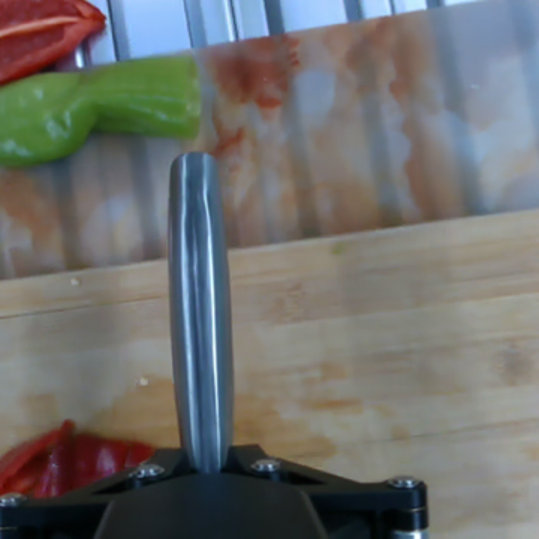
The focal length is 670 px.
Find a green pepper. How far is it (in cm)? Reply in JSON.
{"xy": [23, 125], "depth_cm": 32.2}
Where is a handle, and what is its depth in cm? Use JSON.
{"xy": [199, 357], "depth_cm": 15.7}
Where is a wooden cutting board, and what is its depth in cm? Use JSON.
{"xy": [452, 352], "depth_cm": 31.1}
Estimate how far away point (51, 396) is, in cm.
32.2
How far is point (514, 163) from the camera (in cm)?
33.2
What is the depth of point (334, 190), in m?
0.337
